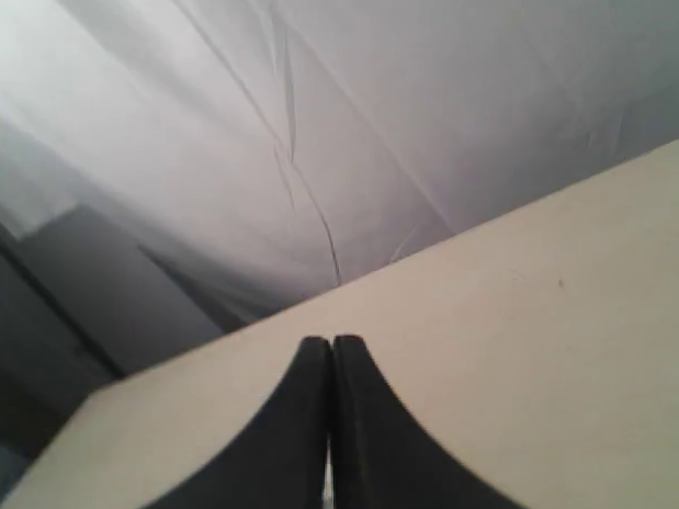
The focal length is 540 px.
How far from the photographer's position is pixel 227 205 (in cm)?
93.7

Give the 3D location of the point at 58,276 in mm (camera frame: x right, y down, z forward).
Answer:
(-598, 47, 1160)

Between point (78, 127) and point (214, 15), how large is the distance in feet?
1.080

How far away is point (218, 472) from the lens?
0.069 meters

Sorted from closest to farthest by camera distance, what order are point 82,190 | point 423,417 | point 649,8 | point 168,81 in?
point 423,417 → point 649,8 → point 168,81 → point 82,190

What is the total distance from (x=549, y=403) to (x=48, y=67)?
82.5 cm

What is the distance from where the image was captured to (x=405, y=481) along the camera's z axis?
6.7 centimetres

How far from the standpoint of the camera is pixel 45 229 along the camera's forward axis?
42.26 inches

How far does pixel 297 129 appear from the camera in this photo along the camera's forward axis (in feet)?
2.678

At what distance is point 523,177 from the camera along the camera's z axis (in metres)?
0.782

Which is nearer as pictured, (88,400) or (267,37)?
(267,37)

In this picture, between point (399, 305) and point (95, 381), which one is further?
point (95, 381)

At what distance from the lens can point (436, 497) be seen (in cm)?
6.4

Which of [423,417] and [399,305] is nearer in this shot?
[423,417]

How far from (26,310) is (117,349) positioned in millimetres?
223

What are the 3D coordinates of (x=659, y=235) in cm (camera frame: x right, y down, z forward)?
(29.2, -1.8, 50.0)

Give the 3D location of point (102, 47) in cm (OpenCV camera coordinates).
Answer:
(-34.7, -30.3, 78.4)

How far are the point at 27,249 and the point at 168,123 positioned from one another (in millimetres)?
497

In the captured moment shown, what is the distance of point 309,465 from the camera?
7.1cm

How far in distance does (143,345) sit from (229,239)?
1.403 ft

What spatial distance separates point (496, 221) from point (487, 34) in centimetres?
23.6

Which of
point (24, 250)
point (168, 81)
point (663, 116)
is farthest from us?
point (24, 250)

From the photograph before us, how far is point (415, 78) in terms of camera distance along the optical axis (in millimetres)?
730
